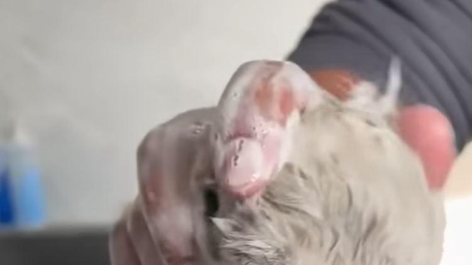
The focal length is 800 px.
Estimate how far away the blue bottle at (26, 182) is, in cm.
69.3
